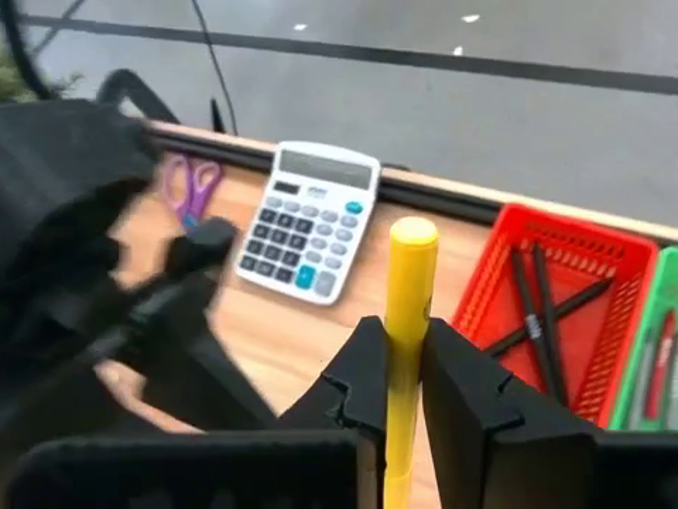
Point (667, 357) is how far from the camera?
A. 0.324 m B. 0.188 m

A

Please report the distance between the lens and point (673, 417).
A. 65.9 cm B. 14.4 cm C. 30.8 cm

C

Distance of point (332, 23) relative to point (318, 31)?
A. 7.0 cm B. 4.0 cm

A

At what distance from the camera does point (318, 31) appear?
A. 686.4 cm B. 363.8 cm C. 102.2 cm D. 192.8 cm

D

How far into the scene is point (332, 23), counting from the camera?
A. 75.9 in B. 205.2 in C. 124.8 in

A

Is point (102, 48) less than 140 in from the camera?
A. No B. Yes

B

